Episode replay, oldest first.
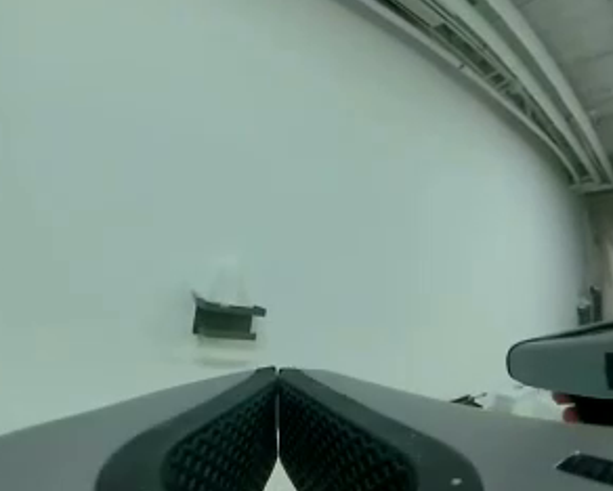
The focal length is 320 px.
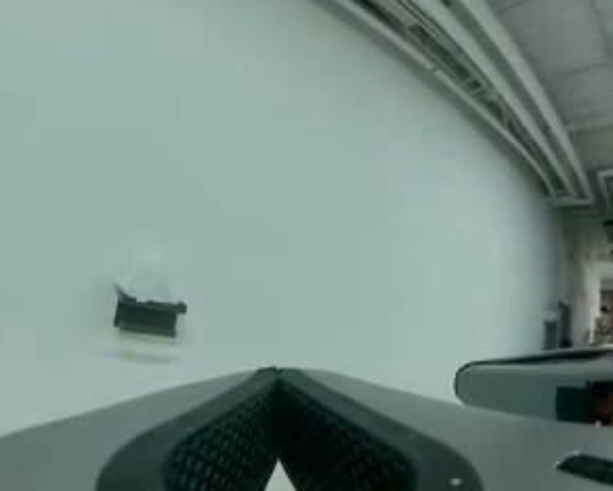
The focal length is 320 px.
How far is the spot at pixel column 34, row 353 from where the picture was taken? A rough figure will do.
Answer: 0.63 m from the camera.
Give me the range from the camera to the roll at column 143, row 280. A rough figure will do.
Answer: 0.81 m or so.
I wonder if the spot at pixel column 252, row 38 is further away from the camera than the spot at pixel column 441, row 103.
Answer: No
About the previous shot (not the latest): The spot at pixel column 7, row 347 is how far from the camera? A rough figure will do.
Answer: The depth is 0.56 m.
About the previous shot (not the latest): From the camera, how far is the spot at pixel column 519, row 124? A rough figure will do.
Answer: Its depth is about 2.39 m.
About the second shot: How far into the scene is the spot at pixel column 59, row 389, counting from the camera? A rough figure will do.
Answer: Around 0.66 m.
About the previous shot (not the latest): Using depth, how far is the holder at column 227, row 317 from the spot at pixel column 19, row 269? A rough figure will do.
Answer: About 0.55 m apart.
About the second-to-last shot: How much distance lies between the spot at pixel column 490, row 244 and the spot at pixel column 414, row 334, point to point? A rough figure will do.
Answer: approx 0.87 m
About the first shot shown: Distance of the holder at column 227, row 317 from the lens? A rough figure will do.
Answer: Close to 0.86 m.
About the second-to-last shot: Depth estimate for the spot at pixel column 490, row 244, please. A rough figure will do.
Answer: Roughly 1.80 m.
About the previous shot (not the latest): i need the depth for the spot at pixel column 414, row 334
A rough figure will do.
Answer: Close to 1.34 m.
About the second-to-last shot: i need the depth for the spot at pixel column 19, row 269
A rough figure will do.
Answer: Somewhere near 0.59 m.
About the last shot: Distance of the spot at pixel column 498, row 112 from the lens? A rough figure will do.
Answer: 2.14 m.
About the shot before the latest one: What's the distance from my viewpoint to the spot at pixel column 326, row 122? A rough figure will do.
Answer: Its depth is about 1.15 m.
